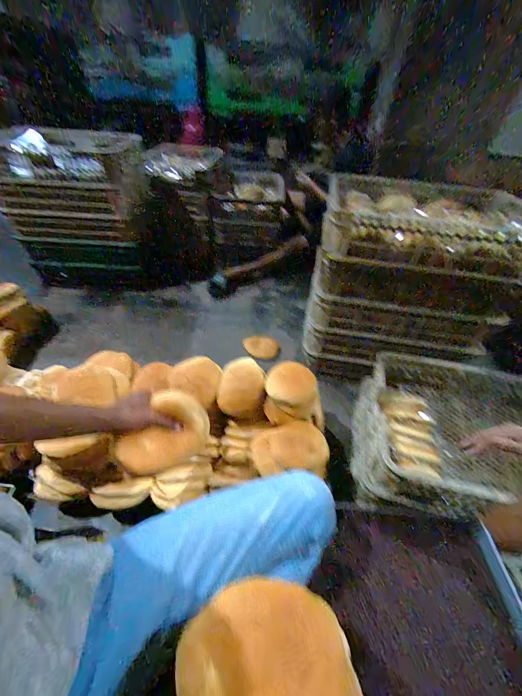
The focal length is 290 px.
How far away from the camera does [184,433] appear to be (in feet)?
1.86

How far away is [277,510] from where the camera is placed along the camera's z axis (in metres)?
0.44

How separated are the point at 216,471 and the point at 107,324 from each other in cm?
92.4

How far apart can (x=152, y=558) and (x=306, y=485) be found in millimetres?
241

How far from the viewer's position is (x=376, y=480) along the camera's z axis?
0.79 metres

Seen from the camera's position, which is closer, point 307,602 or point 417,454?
point 307,602

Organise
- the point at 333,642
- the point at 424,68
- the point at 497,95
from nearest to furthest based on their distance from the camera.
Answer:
the point at 333,642 → the point at 424,68 → the point at 497,95

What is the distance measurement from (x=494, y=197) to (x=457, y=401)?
0.69m

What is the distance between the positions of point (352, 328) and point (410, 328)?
0.19m

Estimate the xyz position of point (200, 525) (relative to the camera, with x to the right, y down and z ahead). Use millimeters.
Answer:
(-89, 263, 427)

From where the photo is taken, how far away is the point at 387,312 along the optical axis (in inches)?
37.40

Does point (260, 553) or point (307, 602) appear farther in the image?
point (260, 553)

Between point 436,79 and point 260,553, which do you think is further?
point 436,79

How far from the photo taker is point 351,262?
34.83 inches

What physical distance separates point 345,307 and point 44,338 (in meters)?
1.30

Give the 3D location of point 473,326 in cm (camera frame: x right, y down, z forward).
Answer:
(66.2, -6.7, 90.1)

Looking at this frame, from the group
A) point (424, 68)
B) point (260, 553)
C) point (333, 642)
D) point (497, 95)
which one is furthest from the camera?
point (497, 95)

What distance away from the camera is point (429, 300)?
0.90m

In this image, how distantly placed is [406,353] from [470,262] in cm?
33.1

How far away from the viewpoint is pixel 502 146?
0.84 metres

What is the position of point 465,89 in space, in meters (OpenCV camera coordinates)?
(0.516, -0.650, 0.728)

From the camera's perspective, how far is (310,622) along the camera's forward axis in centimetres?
30.0

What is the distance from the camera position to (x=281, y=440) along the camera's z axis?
0.78 metres
